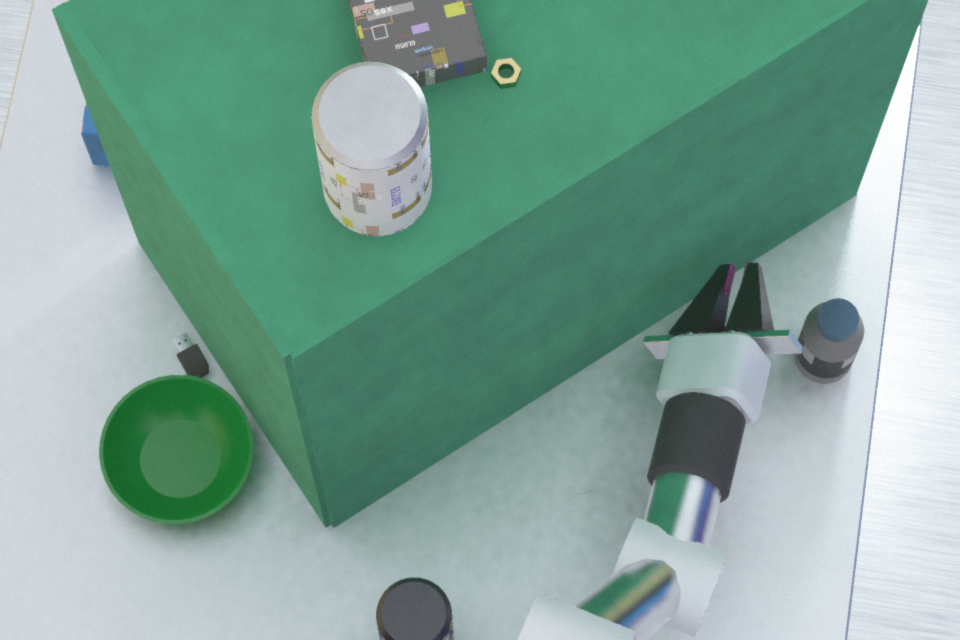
- What's the distance to the can at (373, 148) from the camera position?
- Approximately 155 centimeters.
- Along the viewing direction, how far away is pixel (883, 587)?
- About 292 centimeters from the camera.
- Please give distance of the bottle at (829, 341) from the plug at (191, 357).
- ~48 centimeters
- how far away is the plug at (191, 357) from the camera in this shot
- Close to 210 centimeters.
